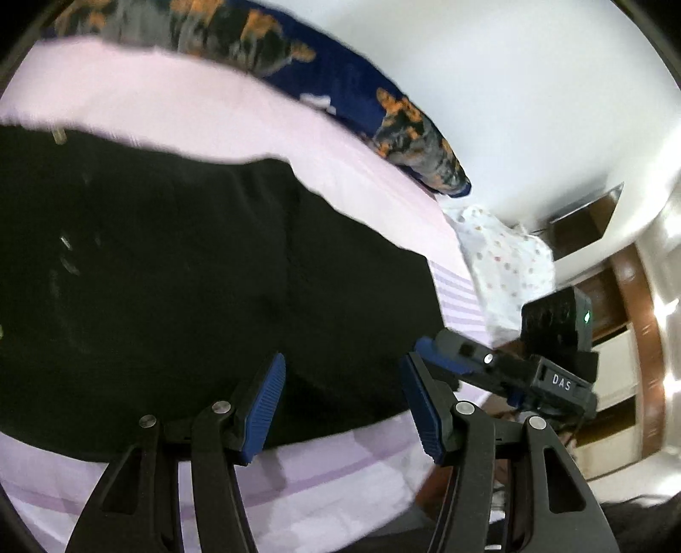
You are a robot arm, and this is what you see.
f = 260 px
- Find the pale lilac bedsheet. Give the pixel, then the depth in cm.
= (341, 477), 16 cm
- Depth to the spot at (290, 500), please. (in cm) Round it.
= 13
